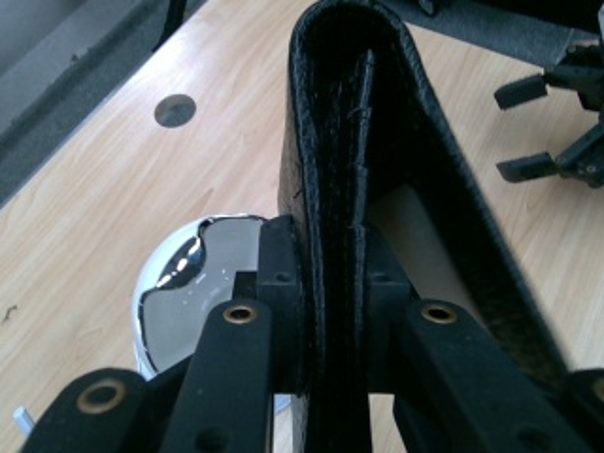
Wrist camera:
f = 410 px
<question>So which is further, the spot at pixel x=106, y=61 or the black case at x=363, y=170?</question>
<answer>the spot at pixel x=106, y=61</answer>
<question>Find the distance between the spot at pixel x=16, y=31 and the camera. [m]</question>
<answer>1.365 meters</answer>
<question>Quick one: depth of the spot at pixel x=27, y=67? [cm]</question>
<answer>129.6 centimeters</answer>
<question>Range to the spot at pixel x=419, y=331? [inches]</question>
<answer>2.6 inches</answer>
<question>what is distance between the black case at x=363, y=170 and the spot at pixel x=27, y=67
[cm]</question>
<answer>161.1 centimeters</answer>
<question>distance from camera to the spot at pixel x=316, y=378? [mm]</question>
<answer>79 millimeters</answer>
